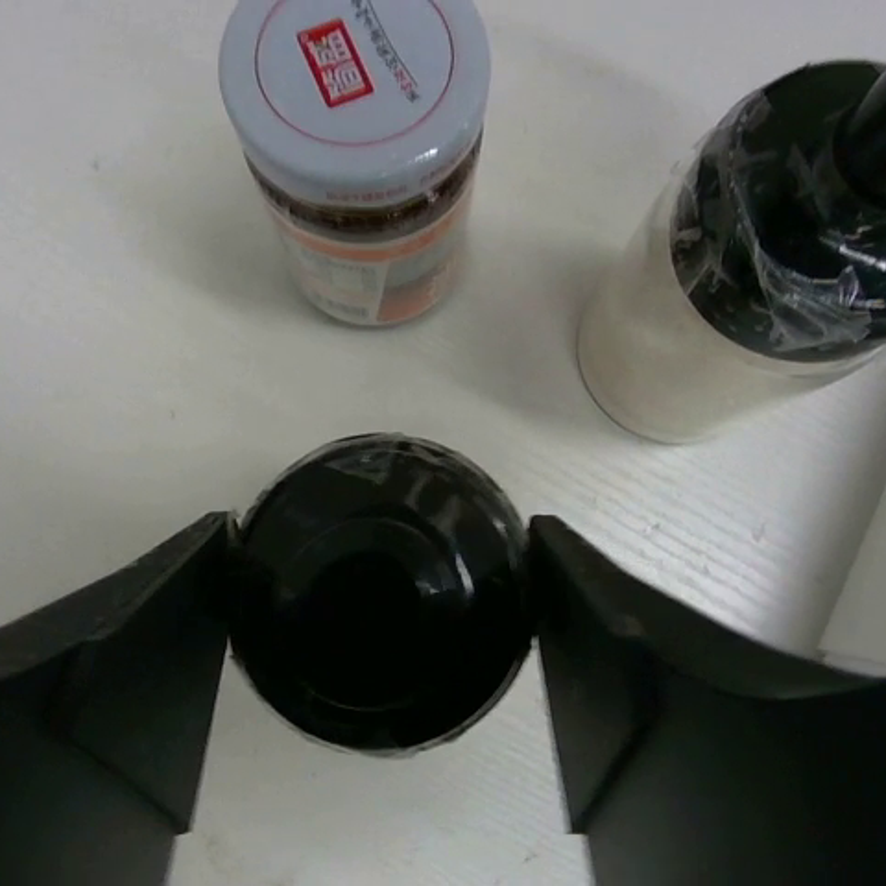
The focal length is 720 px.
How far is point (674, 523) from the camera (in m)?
0.235
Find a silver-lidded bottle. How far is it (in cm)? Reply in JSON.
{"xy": [355, 148], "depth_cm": 15.6}
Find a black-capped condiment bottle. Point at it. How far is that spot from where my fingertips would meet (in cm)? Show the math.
Where the fingertips would meet: pixel (382, 533), depth ~ 14.9 cm
Black-capped condiment bottle: pixel (379, 591), depth ~ 10.9 cm
Ahead = object depth - fingertip depth = 10.9 - 14.9 = -4.0 cm
Right of the fingertips ~ 0.1 cm
Down from the fingertips ~ 0.4 cm
Straight-line distance = sqrt(ahead**2 + right**2 + down**2) = sqrt((-4.0)**2 + 0.1**2 + 0.4**2) = 4.0 cm
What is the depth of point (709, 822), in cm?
6.4
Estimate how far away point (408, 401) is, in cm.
24.3
